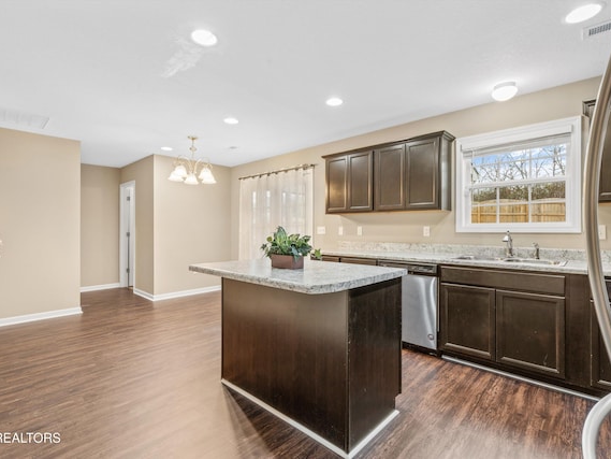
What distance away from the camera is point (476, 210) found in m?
3.48

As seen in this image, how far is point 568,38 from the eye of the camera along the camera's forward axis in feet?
7.23

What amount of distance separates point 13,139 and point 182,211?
2397mm

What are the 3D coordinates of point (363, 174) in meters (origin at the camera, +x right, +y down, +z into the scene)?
(0.71, -0.67, 3.99)

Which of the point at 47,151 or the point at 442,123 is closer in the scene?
the point at 442,123

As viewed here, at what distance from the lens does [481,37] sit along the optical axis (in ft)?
7.25

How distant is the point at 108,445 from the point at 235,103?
117 inches

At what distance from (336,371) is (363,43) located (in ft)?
7.10

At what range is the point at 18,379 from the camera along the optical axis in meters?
2.62

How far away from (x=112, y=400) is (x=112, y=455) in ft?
2.13

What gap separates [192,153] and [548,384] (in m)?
5.08

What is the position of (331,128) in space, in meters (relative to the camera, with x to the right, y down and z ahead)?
(0.33, -1.30, 4.19)

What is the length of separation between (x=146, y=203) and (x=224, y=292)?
3.87m

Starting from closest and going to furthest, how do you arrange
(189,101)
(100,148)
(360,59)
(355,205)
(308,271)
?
(308,271)
(360,59)
(189,101)
(355,205)
(100,148)

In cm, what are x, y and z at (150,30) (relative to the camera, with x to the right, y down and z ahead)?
(-102, -131, 215)

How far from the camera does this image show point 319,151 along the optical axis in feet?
16.2

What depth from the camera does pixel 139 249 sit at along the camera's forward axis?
591 cm

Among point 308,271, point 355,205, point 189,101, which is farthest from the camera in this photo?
point 355,205

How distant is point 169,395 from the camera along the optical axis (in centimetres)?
239

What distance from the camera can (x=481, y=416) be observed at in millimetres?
2118

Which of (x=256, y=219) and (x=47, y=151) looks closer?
(x=47, y=151)

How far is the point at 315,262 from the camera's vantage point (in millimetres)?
2566
